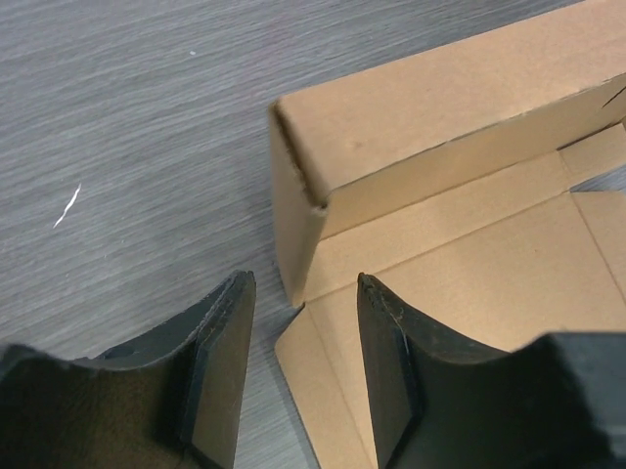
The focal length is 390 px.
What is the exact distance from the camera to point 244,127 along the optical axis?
22.4 cm

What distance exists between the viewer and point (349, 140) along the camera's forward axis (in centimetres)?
8.7

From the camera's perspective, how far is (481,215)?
0.238 m

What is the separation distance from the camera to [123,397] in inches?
1.92

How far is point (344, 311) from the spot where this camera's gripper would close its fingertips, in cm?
7.3

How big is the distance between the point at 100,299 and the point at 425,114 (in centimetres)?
18.4

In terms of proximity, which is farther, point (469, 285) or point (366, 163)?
point (469, 285)

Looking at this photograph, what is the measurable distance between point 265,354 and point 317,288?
4.5 centimetres

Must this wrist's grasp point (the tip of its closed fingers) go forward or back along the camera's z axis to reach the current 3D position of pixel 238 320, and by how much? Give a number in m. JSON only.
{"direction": "back", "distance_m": 0.032}

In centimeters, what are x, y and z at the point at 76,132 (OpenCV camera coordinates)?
(-13.0, -5.7, 20.9)

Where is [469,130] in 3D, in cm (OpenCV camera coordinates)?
(3.7, -2.5, 9.0)

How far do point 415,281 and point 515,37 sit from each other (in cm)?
14.5

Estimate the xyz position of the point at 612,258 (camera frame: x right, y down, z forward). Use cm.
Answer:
(19.5, 1.4, 24.8)

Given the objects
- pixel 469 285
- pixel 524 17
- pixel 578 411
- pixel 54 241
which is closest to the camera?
pixel 578 411

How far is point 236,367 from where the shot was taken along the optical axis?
0.115m

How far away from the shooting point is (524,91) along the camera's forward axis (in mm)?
95

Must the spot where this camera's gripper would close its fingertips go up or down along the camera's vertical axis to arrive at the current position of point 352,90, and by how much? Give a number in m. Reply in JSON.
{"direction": "up", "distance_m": 0.054}

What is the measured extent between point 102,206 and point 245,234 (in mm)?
78

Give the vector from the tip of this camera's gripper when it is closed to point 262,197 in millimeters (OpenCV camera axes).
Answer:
(-26, -40, 70)

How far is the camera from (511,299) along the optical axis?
0.232 metres

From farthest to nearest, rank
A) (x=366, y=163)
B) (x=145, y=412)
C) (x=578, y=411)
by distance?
(x=366, y=163) > (x=145, y=412) > (x=578, y=411)

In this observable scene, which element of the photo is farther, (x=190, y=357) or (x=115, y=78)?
(x=115, y=78)

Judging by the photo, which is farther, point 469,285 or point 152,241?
point 469,285

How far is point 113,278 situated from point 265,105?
129 millimetres

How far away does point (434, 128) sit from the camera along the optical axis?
0.090 metres

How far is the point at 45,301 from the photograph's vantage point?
193 mm

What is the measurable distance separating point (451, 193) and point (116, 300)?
0.200 metres
